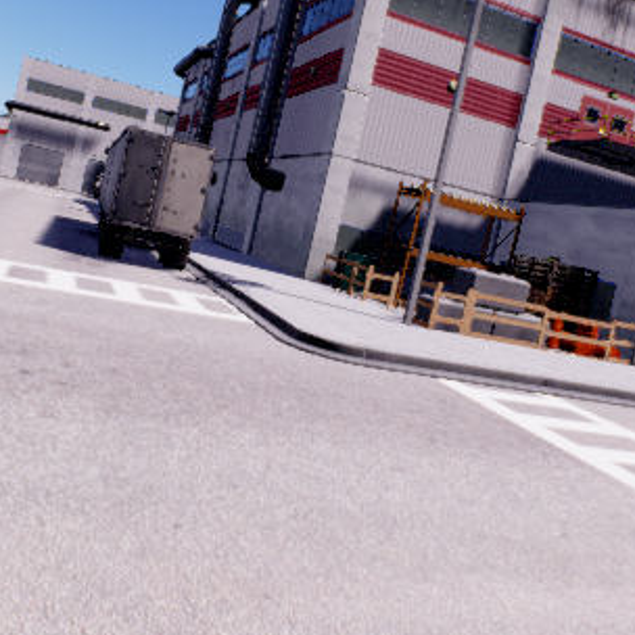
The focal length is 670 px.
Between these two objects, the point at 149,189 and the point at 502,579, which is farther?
the point at 149,189

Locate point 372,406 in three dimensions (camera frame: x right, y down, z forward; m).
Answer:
(0.76, 1.19, 9.78)

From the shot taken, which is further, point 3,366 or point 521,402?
point 521,402

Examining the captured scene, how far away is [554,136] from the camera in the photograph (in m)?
28.6

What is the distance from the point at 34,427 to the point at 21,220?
74.9ft

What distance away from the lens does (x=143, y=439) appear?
6388 mm

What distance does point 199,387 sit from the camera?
8575mm

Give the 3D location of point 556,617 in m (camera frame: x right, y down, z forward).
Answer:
(1.65, 2.04, 5.09)

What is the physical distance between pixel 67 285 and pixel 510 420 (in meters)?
8.97

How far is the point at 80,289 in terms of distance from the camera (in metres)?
13.6

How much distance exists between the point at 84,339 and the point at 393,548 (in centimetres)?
586

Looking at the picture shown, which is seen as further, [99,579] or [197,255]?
[197,255]

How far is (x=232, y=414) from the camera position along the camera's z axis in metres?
7.81

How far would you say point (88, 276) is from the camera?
15518 mm

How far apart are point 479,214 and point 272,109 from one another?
10.1m

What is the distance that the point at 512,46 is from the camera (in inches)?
1068

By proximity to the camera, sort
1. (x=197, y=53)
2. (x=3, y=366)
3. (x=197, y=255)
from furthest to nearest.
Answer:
(x=197, y=53) > (x=197, y=255) > (x=3, y=366)

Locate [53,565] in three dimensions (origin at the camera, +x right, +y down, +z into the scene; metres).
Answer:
(-1.58, 1.44, 4.11)

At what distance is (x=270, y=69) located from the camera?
93.9 feet

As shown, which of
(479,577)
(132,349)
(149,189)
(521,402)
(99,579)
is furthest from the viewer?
(149,189)

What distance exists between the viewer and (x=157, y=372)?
8.77 m

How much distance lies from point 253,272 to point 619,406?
12.8m

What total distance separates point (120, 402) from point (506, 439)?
5391mm
